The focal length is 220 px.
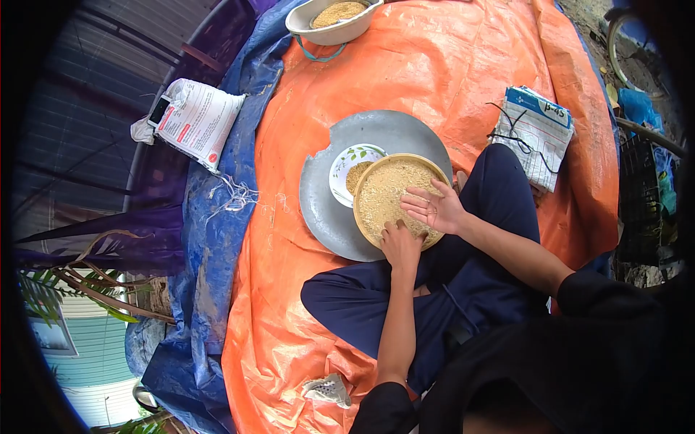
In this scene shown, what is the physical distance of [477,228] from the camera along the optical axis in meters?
0.409

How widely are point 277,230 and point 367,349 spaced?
0.524m

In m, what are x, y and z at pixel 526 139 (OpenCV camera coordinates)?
(0.467, -0.192, 0.451)

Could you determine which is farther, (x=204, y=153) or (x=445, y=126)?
(x=204, y=153)

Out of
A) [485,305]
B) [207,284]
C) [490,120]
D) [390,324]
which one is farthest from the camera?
[207,284]

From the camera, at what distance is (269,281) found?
0.814 m

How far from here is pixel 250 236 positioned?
87.2cm

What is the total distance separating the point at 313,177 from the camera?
762mm

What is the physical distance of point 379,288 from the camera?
52.9 centimetres

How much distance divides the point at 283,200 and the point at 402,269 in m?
0.535

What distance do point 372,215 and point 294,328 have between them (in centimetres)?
52.8

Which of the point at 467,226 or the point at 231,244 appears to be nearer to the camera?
the point at 467,226

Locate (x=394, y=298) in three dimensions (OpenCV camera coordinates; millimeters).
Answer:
(82, 188, 442)

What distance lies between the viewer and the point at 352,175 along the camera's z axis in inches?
28.39

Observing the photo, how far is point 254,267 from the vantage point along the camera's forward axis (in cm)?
83.9

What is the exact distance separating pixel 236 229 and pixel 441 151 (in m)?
0.824

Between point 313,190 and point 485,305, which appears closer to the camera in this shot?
point 485,305

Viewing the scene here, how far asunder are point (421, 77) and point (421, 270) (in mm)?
666

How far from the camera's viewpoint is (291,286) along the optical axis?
2.353 feet

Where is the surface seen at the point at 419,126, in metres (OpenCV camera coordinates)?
(0.199, -0.262, 0.643)

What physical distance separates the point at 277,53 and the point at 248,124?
44.9cm

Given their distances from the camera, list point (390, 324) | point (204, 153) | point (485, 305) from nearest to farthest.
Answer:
point (485, 305)
point (390, 324)
point (204, 153)

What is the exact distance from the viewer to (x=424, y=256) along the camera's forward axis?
0.574 m
